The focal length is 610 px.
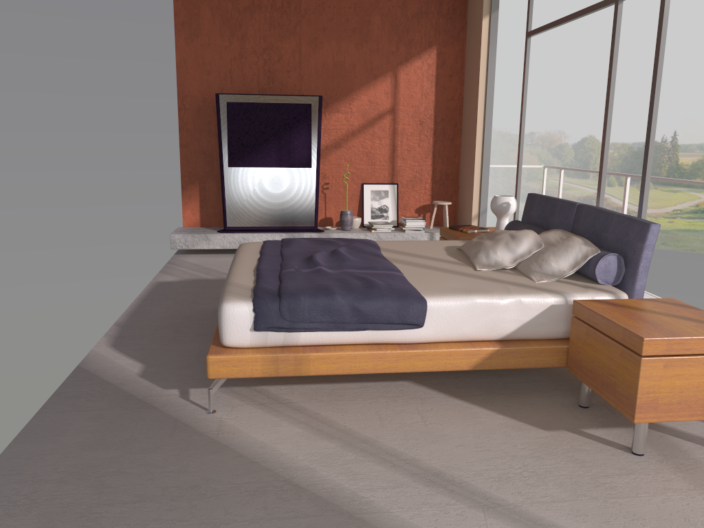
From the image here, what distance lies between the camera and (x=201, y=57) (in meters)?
7.16

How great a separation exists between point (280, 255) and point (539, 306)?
5.82 ft

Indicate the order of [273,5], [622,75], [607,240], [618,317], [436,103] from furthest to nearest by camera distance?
1. [622,75]
2. [436,103]
3. [273,5]
4. [607,240]
5. [618,317]

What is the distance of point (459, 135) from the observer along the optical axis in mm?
7722

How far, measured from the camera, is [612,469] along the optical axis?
8.54ft

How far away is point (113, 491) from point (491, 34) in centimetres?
626

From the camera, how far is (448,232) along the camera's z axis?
5.46 metres

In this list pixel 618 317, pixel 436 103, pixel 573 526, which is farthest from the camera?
pixel 436 103

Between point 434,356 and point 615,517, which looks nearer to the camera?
point 615,517

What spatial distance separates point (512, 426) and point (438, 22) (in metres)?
5.79

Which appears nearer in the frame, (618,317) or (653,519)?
(653,519)

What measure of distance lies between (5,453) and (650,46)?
23.1 meters

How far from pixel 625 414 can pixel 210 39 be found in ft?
20.4

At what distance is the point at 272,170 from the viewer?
7087 mm

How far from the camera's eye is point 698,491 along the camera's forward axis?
2.45m

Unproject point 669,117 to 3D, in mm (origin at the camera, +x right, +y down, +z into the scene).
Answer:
(10870, -4994, 20842)

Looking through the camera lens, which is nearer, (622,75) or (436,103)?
(436,103)

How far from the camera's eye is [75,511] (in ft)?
7.42

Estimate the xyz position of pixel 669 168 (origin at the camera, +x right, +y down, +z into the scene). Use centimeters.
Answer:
(1098, -330, 2110)

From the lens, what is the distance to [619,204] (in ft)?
72.7

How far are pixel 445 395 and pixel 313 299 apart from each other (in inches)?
36.5

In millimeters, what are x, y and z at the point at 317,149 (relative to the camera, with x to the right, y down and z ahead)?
(-406, -1339, 7130)

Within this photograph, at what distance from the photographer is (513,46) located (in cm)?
2324
